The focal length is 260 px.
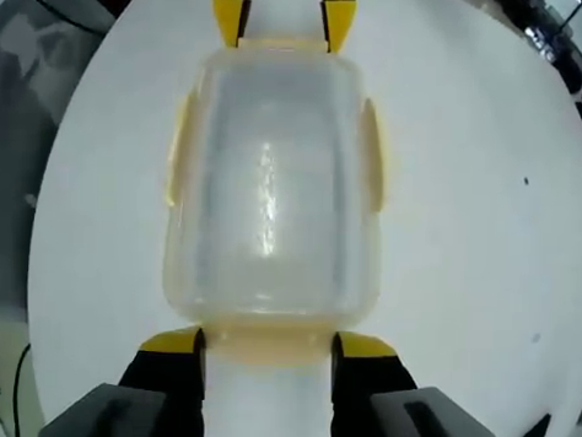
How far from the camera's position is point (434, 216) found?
8.26 inches

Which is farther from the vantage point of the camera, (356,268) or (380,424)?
(356,268)

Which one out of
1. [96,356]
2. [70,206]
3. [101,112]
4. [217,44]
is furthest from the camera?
[217,44]

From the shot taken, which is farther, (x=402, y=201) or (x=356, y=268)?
(x=402, y=201)

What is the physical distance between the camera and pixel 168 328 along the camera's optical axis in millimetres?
170

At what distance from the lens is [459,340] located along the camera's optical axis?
7.44 inches

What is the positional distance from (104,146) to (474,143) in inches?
15.33

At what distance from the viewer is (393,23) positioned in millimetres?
269

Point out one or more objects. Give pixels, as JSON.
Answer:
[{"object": "side latches", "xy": [178, 152]}]

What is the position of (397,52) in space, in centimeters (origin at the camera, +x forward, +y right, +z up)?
(25.3, 13.5, 20.1)

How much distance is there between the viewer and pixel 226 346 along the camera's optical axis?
10.6cm

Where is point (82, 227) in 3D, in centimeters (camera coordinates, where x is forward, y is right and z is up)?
(17.7, -18.3, -0.8)

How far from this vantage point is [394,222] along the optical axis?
0.204 meters

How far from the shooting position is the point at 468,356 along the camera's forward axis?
0.186 m

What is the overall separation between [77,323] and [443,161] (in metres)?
0.376

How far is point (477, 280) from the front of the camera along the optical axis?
0.664 ft

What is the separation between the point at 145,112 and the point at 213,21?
15.0cm

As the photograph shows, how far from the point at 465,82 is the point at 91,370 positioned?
535mm
